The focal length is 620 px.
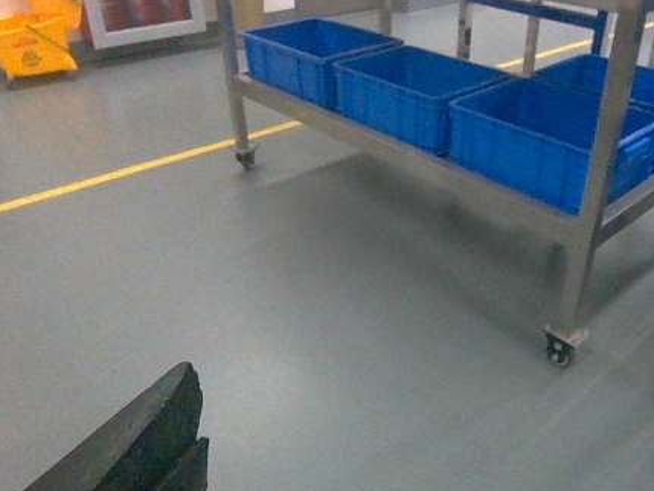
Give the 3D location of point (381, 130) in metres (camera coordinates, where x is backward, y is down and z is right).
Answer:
(-1.773, -0.333, 0.160)

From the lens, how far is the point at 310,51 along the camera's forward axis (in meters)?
2.328

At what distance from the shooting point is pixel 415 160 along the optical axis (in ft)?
5.377

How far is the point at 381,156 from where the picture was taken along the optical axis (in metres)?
1.746

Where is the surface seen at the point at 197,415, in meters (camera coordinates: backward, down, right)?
(-0.103, 0.027, -0.020)

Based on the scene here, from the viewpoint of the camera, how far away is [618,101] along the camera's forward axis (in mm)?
1104

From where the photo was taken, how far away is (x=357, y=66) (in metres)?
1.935

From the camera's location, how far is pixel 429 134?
5.286ft

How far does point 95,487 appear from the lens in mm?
76

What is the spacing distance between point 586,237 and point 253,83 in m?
1.348

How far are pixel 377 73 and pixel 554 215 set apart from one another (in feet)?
2.921

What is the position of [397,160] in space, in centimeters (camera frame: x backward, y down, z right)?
(-168.7, -23.3, 19.4)

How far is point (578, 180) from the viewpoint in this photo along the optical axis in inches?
50.86

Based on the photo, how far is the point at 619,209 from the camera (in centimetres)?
133.5

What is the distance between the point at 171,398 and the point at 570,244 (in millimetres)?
1339

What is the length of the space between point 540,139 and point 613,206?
0.765 feet
